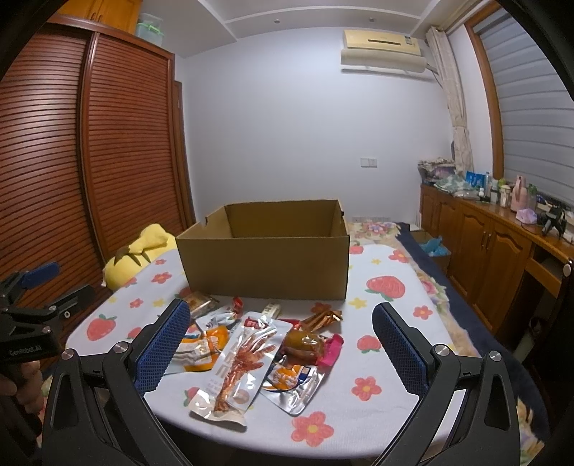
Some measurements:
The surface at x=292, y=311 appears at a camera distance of 35.5 cm.
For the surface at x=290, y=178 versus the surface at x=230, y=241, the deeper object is the surface at x=290, y=178.
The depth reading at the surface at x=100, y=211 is 74.1 cm.
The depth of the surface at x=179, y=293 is 42.1 cm.
